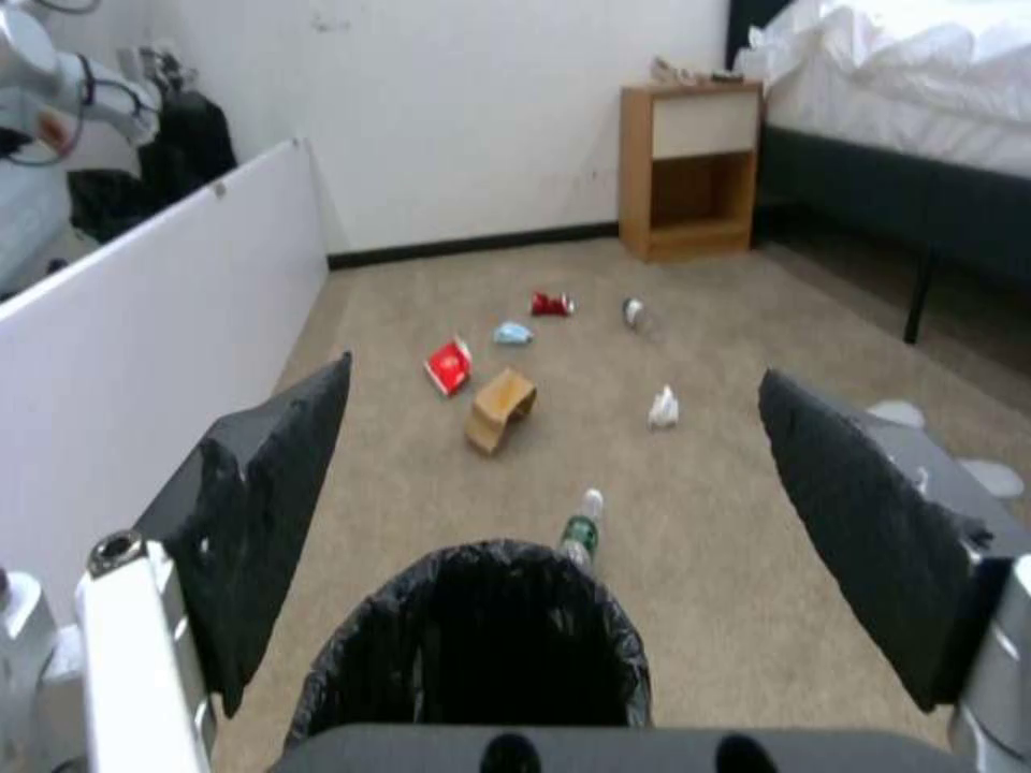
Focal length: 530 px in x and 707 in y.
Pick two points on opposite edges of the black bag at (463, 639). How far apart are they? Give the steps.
True size ≈ 23.2 cm
Edge pixels: (324, 648), (635, 629)
Size in pixels = √((635 − 324)² + (648 − 629)²) = 312 px
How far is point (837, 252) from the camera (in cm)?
186.1
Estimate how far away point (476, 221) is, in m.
2.072
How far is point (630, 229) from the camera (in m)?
2.011
